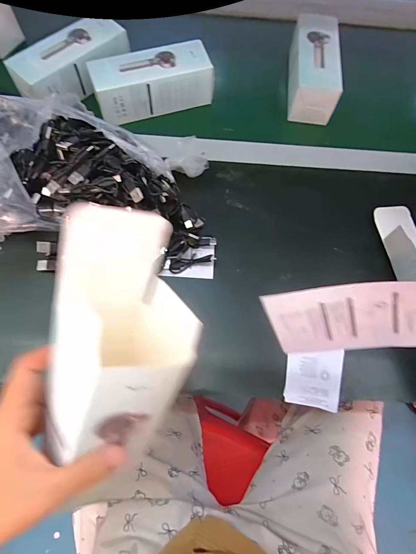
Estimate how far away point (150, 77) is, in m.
0.430
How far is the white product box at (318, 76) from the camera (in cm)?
48.3
